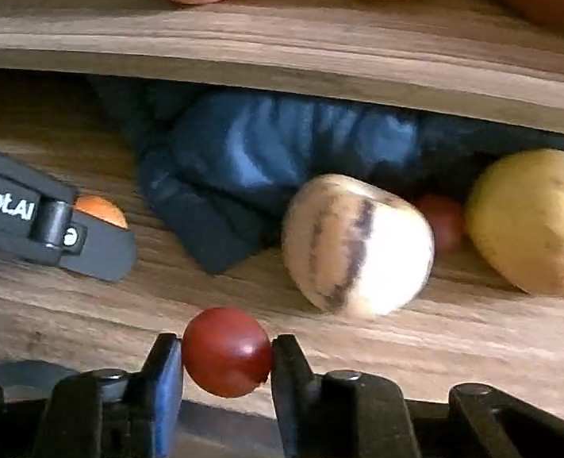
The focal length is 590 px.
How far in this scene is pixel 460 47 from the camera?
0.659 ft

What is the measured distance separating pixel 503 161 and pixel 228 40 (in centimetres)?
10.8

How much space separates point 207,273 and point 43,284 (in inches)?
2.66

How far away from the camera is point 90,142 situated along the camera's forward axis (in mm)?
273

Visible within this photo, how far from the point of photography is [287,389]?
112mm

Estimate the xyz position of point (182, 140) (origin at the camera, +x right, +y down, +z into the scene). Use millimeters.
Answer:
(-38, -34, 225)

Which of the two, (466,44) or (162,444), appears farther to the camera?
(466,44)

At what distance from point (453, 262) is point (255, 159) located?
0.283 ft

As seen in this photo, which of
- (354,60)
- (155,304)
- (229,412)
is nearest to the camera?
(229,412)

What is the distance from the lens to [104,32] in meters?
0.217

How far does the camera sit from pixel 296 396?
10.6 centimetres

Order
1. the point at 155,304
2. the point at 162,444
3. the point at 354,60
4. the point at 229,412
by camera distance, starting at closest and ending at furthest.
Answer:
the point at 162,444
the point at 229,412
the point at 354,60
the point at 155,304

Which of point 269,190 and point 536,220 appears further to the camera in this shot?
point 269,190

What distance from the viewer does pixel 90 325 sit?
21.3 cm

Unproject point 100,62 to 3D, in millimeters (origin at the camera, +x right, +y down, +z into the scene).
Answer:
(-70, -64, 215)

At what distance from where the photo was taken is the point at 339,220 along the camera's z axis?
183 millimetres

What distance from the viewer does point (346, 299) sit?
18.6 centimetres

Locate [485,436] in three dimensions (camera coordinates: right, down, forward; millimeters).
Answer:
(29, 29, 77)

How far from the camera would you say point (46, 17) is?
0.740 feet

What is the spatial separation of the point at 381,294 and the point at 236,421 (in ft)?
0.198

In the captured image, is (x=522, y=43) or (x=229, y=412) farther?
(x=522, y=43)

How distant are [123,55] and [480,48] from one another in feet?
0.433
